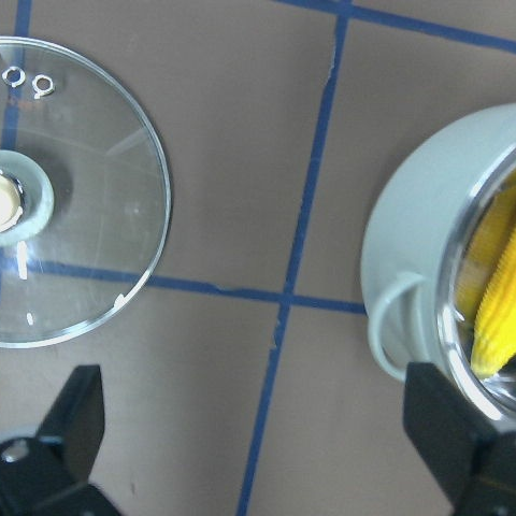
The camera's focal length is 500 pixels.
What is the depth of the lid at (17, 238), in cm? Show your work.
Actual size ≈ 23.9 cm
Edge pixels: (17, 37), (17, 347)
Apparent size = 347 - 37 = 310 px
Depth = focal length * actual size / apparent size = 500 * 23.9 / 310 = 38.5 cm
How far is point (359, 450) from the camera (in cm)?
46.1
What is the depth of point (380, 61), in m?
0.401
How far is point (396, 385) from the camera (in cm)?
45.3
